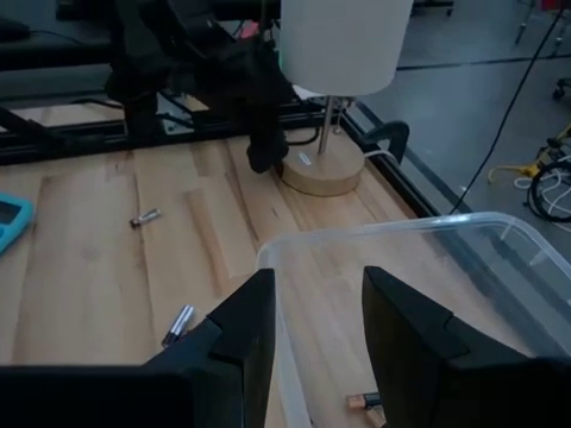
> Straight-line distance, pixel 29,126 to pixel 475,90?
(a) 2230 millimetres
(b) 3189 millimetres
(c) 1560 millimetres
b
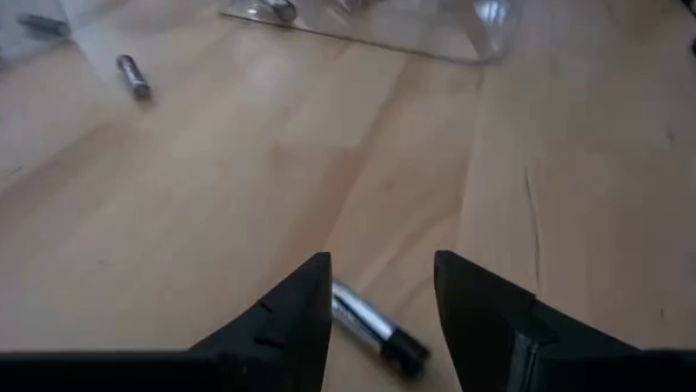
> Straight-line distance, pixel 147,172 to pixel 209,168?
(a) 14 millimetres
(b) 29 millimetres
b
